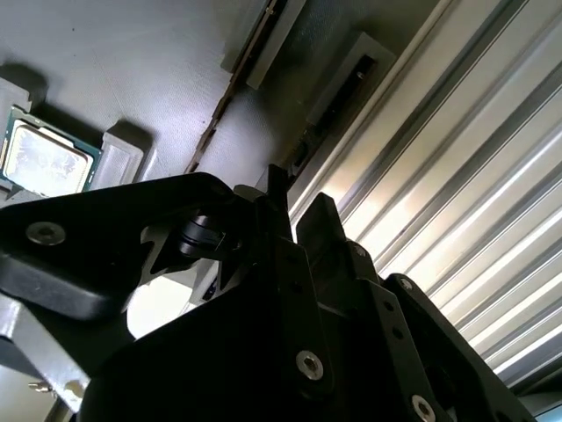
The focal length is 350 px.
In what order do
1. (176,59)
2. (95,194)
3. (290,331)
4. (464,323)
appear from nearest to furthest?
(290,331) → (95,194) → (176,59) → (464,323)

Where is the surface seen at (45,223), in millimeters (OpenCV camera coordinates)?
(-50, 3, 73)

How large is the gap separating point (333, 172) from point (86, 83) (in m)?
0.115

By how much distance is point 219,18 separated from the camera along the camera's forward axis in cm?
13.1

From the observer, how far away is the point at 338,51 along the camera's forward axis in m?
0.138

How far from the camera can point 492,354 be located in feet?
0.798

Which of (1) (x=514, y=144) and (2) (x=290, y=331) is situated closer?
(2) (x=290, y=331)

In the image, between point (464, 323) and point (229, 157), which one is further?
point (464, 323)

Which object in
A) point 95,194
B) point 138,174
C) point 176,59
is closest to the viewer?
point 95,194

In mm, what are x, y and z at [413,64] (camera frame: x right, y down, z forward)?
(56, -61, 144)

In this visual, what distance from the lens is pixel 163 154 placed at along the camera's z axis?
0.159 m

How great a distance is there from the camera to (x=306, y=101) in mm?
148

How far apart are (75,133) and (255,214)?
0.328 ft

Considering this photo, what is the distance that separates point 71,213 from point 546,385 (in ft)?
1.086

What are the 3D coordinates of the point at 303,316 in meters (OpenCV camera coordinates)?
(0.005, 0.022, 0.072)

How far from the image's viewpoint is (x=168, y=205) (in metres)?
0.096

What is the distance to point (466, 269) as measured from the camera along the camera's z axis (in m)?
0.202

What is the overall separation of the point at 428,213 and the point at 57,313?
6.64 inches

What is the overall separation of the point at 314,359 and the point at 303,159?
9.2 cm

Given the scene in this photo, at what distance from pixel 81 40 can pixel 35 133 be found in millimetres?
42

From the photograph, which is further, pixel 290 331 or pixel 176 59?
pixel 176 59

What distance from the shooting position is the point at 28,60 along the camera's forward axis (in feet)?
0.454

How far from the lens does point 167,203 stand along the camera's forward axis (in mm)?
97
